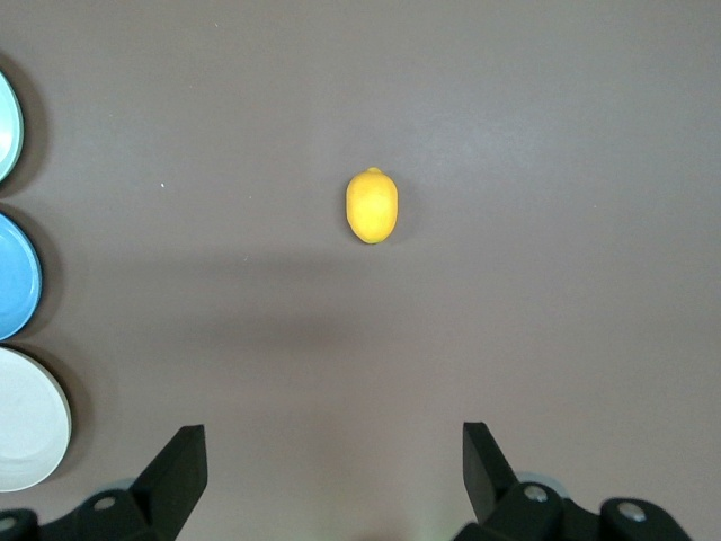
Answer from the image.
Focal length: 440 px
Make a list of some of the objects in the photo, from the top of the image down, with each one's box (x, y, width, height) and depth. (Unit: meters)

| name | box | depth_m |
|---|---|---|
| yellow lemon | [346, 167, 52, 76] | 0.508 |
| blue plate | [0, 213, 42, 127] | 0.589 |
| white plate | [0, 347, 71, 144] | 0.626 |

